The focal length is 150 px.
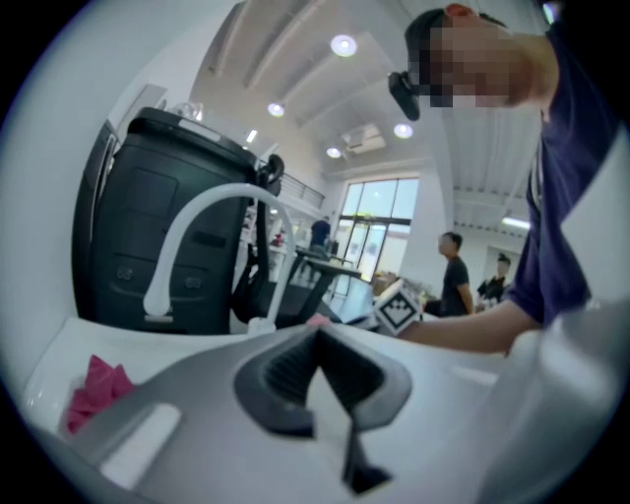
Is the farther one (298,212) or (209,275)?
(298,212)

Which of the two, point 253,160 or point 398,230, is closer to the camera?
point 253,160

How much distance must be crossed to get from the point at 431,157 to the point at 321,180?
4.80m

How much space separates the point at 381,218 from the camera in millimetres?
5291

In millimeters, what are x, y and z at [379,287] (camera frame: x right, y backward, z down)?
(1806, -4021, 978)

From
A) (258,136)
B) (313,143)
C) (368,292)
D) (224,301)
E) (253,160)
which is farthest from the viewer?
(313,143)

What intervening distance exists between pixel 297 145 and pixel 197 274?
6.95 m

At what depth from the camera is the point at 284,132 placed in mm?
4979

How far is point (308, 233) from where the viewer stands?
690.7 centimetres

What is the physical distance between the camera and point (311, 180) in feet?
21.41

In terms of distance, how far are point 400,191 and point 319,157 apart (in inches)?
156.40

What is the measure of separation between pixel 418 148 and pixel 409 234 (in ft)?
10.18

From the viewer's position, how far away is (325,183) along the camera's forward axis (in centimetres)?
710.8

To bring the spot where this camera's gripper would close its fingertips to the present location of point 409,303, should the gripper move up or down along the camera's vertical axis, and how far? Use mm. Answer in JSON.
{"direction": "down", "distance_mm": 33}

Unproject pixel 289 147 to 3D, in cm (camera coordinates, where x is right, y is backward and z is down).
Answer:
(-111.3, -537.4, -447.6)

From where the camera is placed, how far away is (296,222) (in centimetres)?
703.7

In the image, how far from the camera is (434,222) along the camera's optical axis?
3.68 m

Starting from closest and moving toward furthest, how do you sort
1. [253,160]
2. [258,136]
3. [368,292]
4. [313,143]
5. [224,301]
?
[253,160] < [224,301] < [368,292] < [258,136] < [313,143]

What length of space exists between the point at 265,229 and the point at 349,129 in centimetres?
629.7

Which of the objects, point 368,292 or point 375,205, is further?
point 375,205

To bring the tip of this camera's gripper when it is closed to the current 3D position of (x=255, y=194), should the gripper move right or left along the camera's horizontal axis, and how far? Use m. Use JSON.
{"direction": "left", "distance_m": 0.090}

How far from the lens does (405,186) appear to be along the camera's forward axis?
4.81m

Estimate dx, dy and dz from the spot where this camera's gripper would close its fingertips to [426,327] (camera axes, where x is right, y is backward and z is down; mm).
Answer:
(199, -114, 84)

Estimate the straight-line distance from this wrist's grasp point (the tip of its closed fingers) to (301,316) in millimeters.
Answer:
516

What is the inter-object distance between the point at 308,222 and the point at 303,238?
0.88 meters

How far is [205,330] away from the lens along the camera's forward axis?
45.6cm

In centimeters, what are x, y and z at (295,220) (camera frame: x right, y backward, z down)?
(-99.4, -696.5, -163.2)
